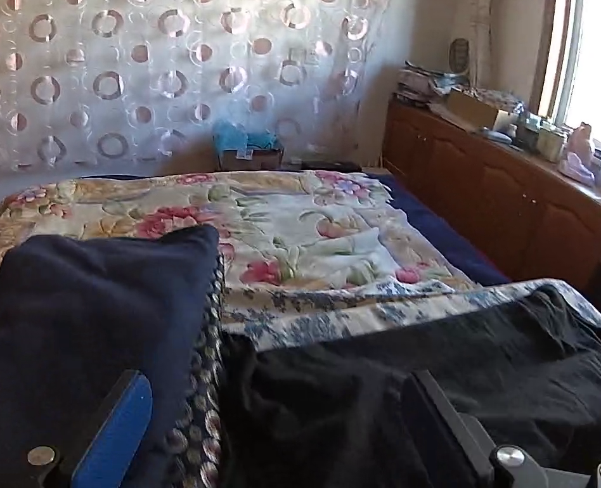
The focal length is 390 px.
- How much more distant than the surface at (541,184) is the surface at (341,70) (meters)? Return JSON.
- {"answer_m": 0.63}
- Please compute the straight-line distance between the surface at (17,438) and the surface at (308,144). In meters, please. Return JSON.
- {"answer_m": 2.14}
- which is nearer, the surface at (307,203) or the surface at (17,438)
Return JSON.
- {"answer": "surface at (17,438)"}
